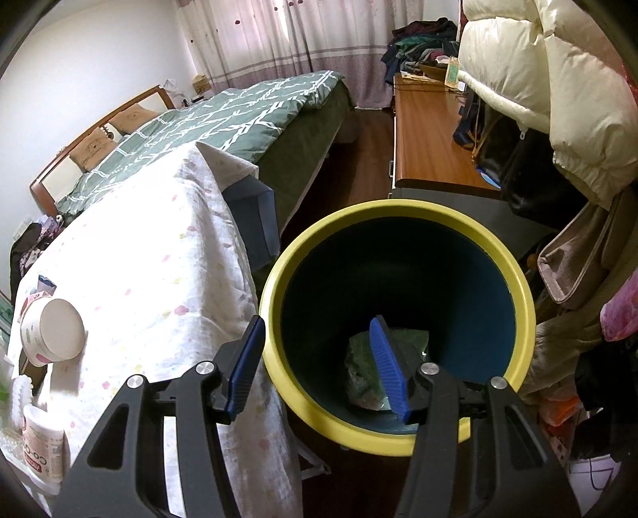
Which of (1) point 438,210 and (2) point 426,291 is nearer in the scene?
(1) point 438,210

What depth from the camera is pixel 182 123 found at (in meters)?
1.45

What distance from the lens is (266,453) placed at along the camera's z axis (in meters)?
0.12

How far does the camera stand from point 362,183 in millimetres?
1534

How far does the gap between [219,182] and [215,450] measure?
40.2cm

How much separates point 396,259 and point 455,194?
0.31 metres

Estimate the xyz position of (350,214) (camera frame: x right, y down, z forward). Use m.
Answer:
(0.034, -0.048, 0.246)

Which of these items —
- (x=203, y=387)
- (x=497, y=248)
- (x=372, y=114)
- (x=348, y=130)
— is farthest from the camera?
(x=372, y=114)

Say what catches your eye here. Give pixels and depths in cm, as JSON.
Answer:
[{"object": "greenish crumpled wrapper", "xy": [359, 358], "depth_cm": 35.5}, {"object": "bin", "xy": [399, 438], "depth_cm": 11.4}]

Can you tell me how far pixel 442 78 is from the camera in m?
1.07

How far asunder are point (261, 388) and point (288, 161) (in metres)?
0.93

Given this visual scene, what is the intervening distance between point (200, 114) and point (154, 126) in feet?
2.37

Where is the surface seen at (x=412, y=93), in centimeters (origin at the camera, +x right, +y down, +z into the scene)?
(47.1, -82.3, 93.3)

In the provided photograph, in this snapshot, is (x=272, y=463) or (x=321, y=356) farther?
(x=321, y=356)

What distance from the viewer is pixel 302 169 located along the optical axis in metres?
1.06

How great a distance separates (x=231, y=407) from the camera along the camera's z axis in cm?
6.3

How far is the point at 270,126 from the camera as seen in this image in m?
0.81

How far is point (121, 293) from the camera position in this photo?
6.61 inches
